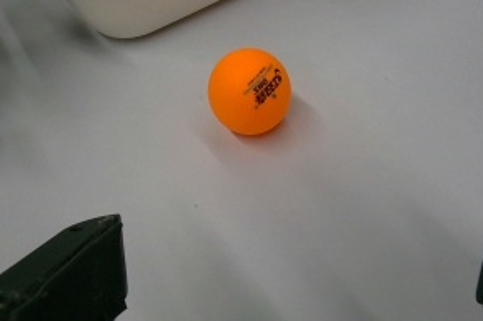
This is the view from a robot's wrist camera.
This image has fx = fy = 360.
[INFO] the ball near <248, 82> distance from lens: 15.7 centimeters.
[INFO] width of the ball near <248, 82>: 3.8 centimeters.
